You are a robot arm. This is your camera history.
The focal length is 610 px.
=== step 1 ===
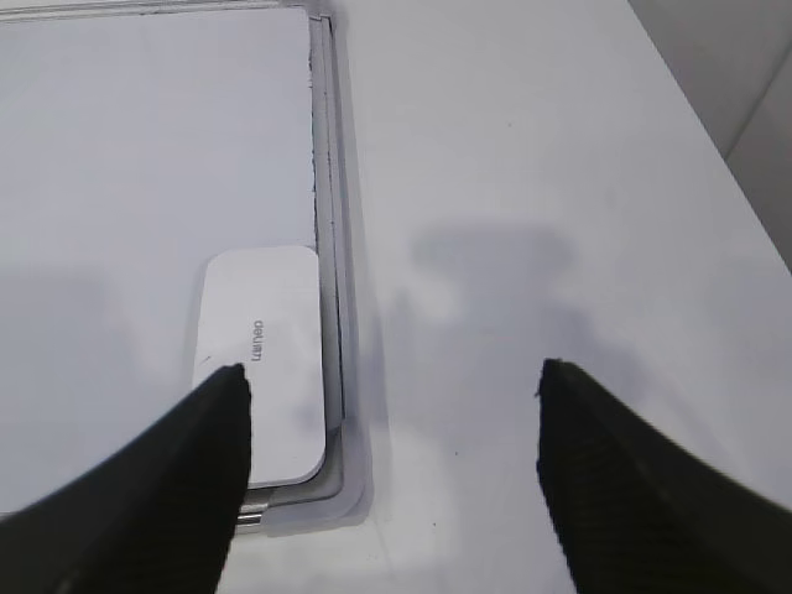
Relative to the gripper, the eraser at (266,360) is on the left.
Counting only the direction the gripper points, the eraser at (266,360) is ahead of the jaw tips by 14.4 centimetres.
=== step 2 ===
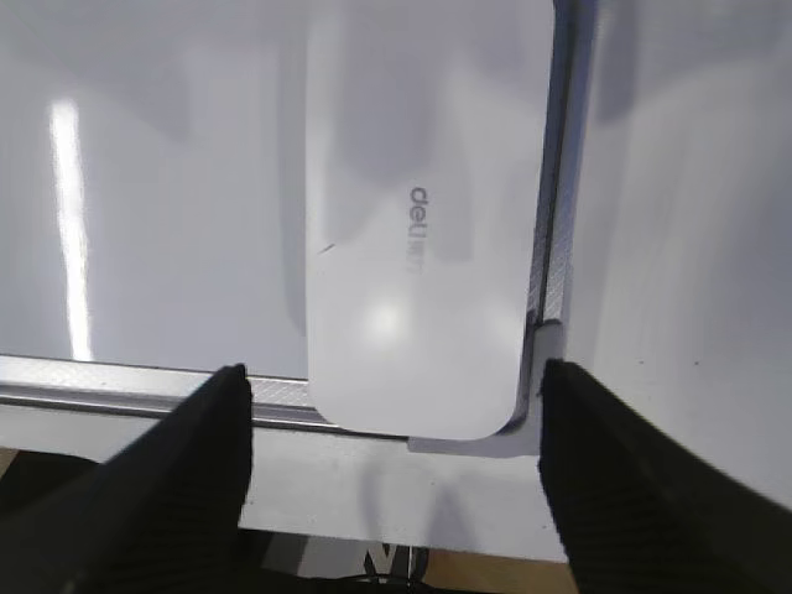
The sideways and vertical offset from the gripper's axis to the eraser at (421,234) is 0.9 centimetres to the right and 1.6 centimetres up.
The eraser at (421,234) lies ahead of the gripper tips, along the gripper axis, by 5.0 centimetres.
